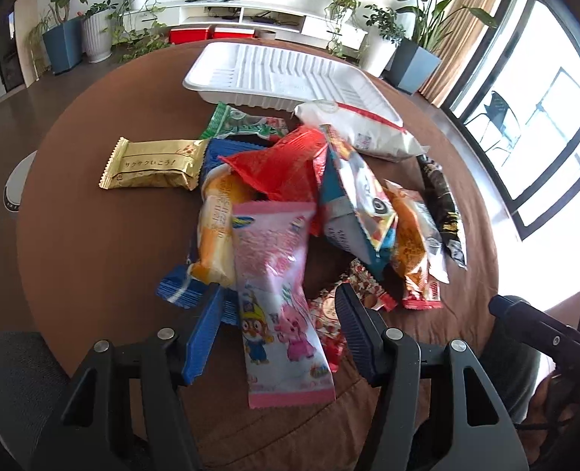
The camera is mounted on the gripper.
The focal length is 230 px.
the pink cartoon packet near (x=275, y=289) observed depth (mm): 107
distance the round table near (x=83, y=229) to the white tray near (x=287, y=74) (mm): 402
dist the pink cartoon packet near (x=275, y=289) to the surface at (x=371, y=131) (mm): 219
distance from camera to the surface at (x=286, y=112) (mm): 267
